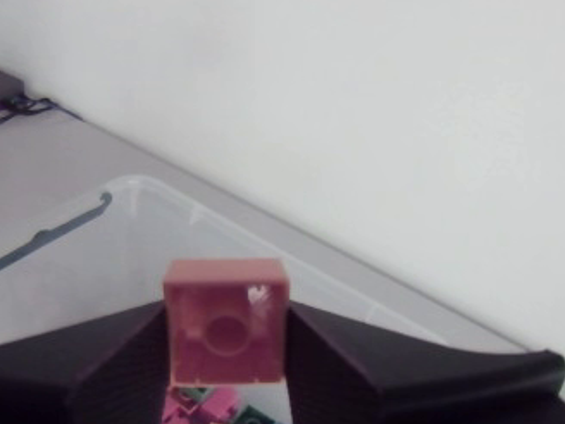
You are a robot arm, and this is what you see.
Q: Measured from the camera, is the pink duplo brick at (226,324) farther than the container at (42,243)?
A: no
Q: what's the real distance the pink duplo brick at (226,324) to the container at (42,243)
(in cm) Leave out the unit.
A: 20.7
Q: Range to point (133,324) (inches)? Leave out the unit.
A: 3.0
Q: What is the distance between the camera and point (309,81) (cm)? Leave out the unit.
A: 49.1
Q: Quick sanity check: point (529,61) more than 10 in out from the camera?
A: yes
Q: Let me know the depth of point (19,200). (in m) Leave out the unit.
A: 0.493
